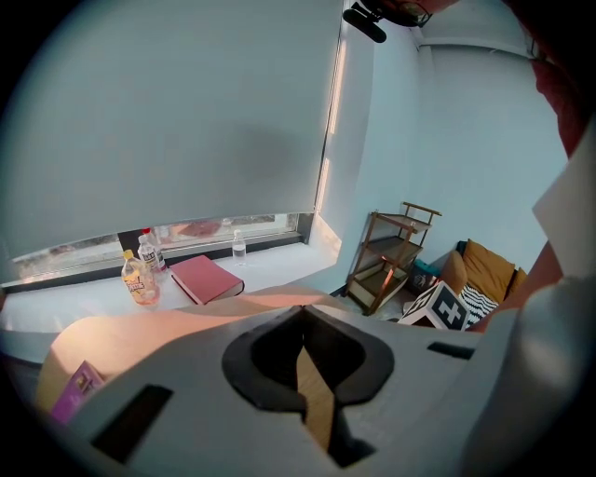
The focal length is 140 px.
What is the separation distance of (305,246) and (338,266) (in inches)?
9.86

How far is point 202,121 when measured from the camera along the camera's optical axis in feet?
1.088

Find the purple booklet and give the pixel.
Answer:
(72, 390)

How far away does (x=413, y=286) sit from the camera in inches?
47.46

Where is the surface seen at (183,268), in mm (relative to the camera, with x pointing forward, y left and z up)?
(472, 465, -134)

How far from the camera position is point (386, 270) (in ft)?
4.595

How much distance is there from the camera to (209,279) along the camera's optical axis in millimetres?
456

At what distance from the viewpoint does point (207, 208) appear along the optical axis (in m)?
0.472

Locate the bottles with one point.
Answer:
(142, 271)

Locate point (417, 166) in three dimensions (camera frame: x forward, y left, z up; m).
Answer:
(1.050, -1.179, 0.689)

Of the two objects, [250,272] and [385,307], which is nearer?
[250,272]

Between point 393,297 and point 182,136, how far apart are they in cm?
178.0

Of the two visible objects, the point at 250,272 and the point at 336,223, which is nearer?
the point at 250,272

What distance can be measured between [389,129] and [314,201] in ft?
2.044

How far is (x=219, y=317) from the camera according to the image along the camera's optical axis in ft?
1.061

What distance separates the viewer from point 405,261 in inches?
32.08

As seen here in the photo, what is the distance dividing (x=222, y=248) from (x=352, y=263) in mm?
850

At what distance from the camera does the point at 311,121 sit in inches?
22.11

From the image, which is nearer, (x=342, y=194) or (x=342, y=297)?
(x=342, y=194)
